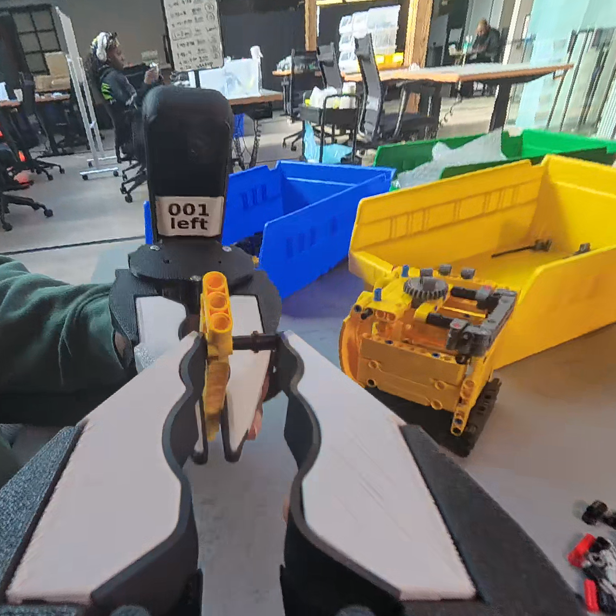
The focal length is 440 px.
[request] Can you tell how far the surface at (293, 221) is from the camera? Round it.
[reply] About 50 cm from the camera.
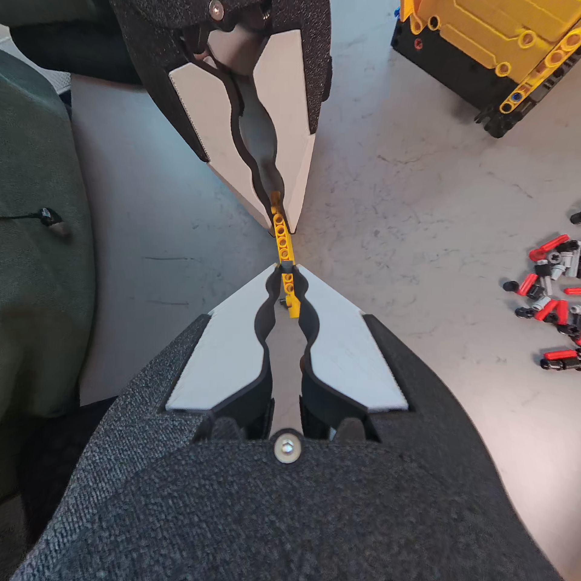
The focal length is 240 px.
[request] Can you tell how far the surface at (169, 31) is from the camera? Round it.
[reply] About 11 cm from the camera.
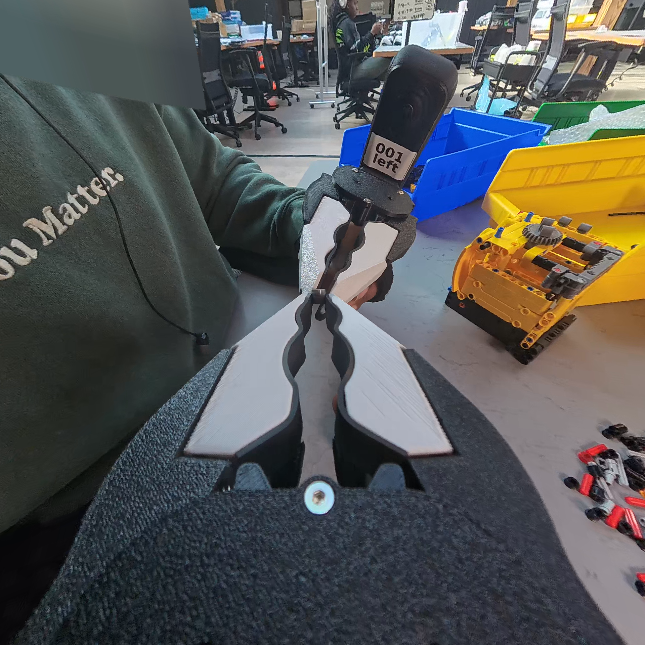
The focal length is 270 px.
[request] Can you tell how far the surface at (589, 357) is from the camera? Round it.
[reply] About 27 cm from the camera.
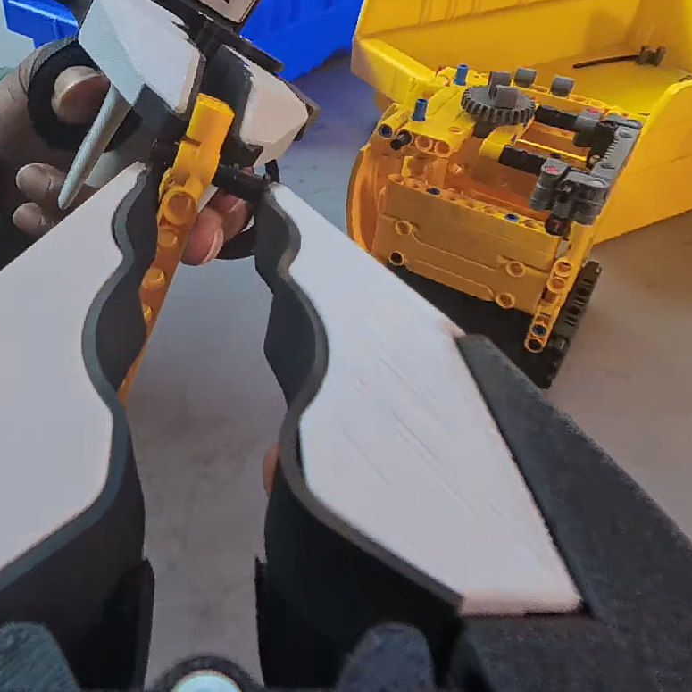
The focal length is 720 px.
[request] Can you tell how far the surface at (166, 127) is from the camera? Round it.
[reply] About 13 cm from the camera.
